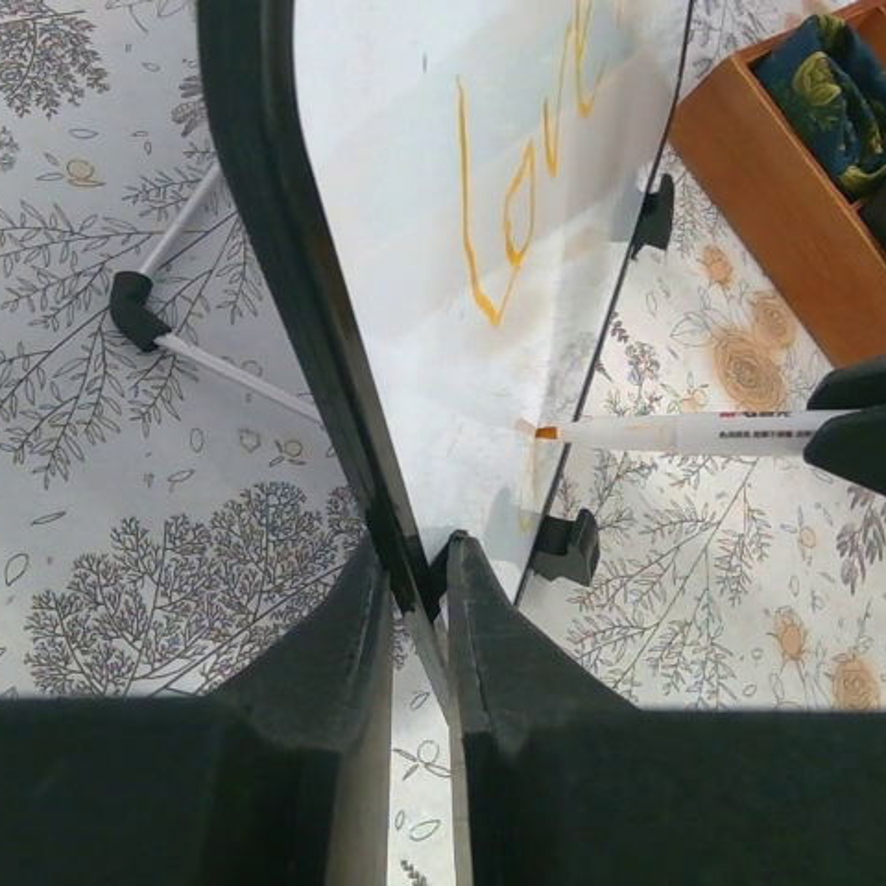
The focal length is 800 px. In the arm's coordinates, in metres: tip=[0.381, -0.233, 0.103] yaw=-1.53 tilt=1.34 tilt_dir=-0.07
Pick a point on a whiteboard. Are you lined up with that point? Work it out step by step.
Whiteboard: pixel (482, 106)
Where the gripper would land if lowered vertically: (287, 644)
Gap right in the image ≈ -0.018 m, after correcting for the viewing angle (in raw pixels, the point is right of the landing spot)
Gap up in the image ≈ 0.046 m
Image right, in the arm's axes = (cos(yaw), sin(yaw)) = (cos(-1.53), sin(-1.53)) = (0.041, -0.999)
Image up, in the arm's axes = (-sin(yaw), cos(yaw)) = (0.999, 0.041)
Move = gap right · image right + gap up · image up = -0.018 · (0.041, -0.999) + 0.046 · (0.999, 0.041) = (0.045, 0.020) m
Goal = tip + move = (0.381, -0.233) + (0.045, 0.020) = (0.426, -0.213) m
Length of the move = √(0.045² + 0.020²) = 0.049 m
Lined up (within 0.02 m)? 0.049 ≥ 0.02, so no
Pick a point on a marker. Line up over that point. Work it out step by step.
Marker: pixel (700, 432)
Where the gripper would land if lowered vertically: (287, 644)
Gap right in the image ≈ 0.065 m
Gap up in the image ≈ 0.035 m
Image right, in the arm's axes = (cos(yaw), sin(yaw)) = (cos(-1.53), sin(-1.53)) = (0.041, -0.999)
Image up, in the arm's axes = (-sin(yaw), cos(yaw)) = (0.999, 0.041)
Move = gap right · image right + gap up · image up = 0.065 · (0.041, -0.999) + 0.035 · (0.999, 0.041) = (0.038, -0.064) m
Goal = tip + move = (0.381, -0.233) + (0.038, -0.064) = (0.419, -0.297) m
Length of the move = √(0.038² + (-0.064)²) = 0.074 m
Lined up already (within 0.02 m)? 0.074 ≥ 0.02, so no
